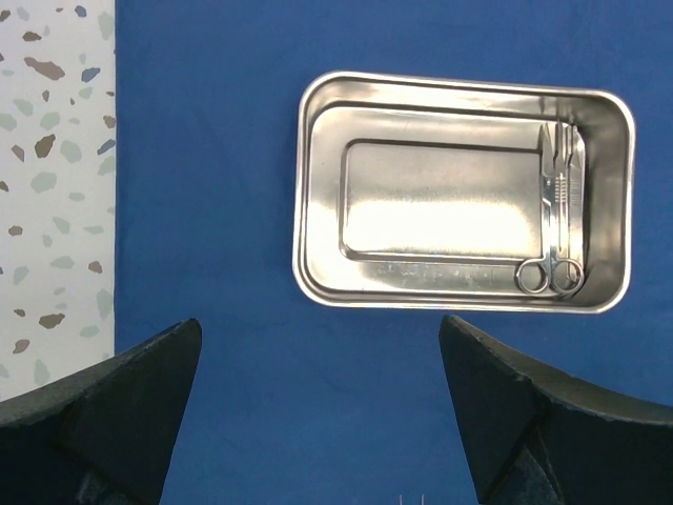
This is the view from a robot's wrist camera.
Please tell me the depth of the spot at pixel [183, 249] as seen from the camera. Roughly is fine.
That's 311 millimetres.
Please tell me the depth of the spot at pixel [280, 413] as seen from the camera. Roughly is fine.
That's 314 millimetres.
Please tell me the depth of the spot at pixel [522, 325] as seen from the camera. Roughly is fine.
That's 328 millimetres.
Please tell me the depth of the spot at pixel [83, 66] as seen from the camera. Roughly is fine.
That's 313 millimetres.
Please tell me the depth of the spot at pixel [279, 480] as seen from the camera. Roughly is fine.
That's 313 millimetres.
